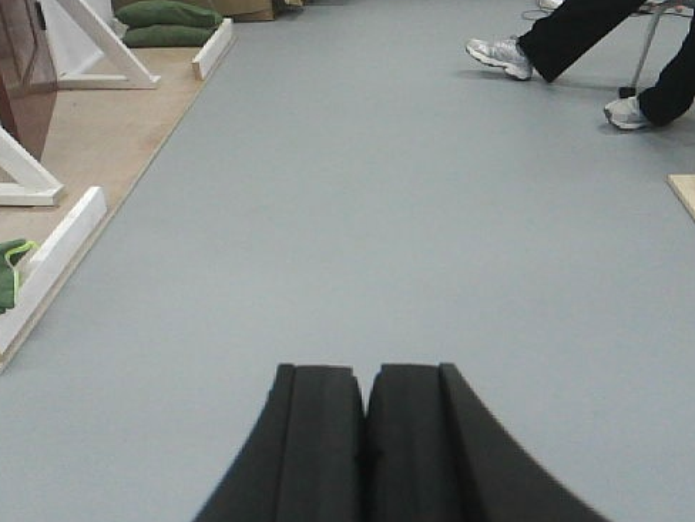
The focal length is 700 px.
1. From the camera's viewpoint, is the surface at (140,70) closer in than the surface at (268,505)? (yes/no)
no
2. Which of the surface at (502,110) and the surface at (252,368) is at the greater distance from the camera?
the surface at (502,110)
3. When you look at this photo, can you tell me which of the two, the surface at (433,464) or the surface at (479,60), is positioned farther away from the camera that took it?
the surface at (479,60)
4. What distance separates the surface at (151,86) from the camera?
2.82 m
